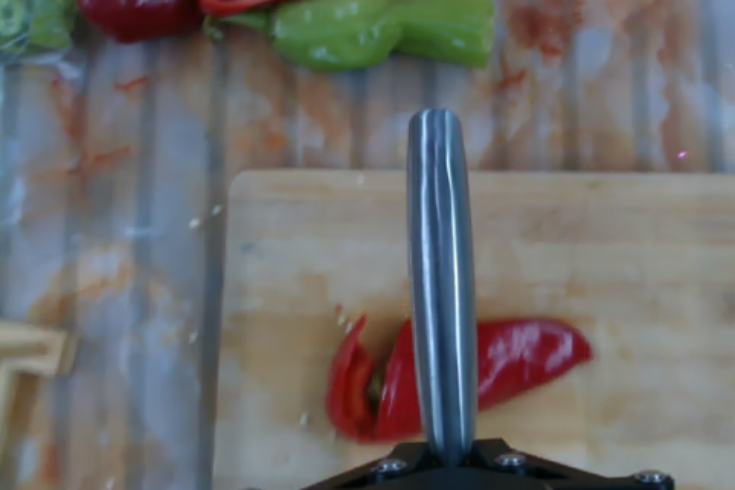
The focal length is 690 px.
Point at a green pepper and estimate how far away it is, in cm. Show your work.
Position in the image: (334, 32)
Endpoints: (267, 33), (493, 28)
Span in pixels = √((493 - 267)² + (33 - 28)²) = 226 px
True span ≈ 12.4 cm
Depth = focal length · true span / span in pixels = 690 · 12.4 / 226 = 37.9 cm
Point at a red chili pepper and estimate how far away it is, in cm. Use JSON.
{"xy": [531, 348], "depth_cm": 35.2}
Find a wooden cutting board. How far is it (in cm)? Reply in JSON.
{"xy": [700, 267], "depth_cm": 36.9}
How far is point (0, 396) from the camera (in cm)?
37.4
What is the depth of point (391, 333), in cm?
36.7
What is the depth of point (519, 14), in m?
0.405
